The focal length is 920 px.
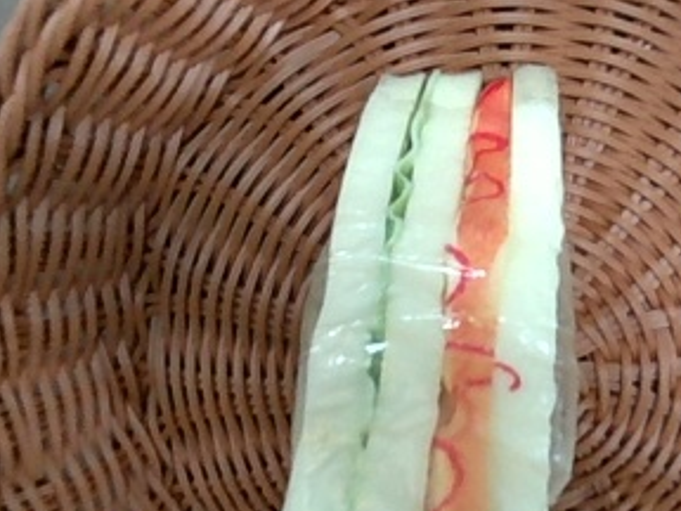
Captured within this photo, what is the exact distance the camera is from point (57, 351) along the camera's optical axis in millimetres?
255

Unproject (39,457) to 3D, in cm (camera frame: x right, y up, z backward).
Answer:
(-7.9, -5.4, -25.0)

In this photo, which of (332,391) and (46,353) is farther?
(46,353)

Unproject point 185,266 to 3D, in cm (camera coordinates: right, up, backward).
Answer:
(-4.3, -0.4, -26.6)

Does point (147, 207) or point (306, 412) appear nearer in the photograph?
point (306, 412)

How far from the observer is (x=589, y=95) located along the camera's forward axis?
0.791 ft

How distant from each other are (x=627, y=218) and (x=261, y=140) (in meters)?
0.102

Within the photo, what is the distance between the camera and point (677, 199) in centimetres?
23.9

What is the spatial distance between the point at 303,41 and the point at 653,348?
0.417ft

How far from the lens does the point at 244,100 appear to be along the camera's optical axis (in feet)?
0.849

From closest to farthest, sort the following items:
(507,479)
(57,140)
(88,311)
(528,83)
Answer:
(507,479)
(528,83)
(57,140)
(88,311)

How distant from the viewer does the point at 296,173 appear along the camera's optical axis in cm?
25.6

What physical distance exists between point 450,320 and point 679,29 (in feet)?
0.379

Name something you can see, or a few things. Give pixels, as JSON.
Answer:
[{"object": "clear-wrapped triangular sandwich", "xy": [431, 438]}]

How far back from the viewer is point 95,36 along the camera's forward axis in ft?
0.742

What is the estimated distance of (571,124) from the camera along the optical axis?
24.2cm

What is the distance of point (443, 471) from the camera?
163 mm

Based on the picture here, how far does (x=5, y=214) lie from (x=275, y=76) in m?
0.077
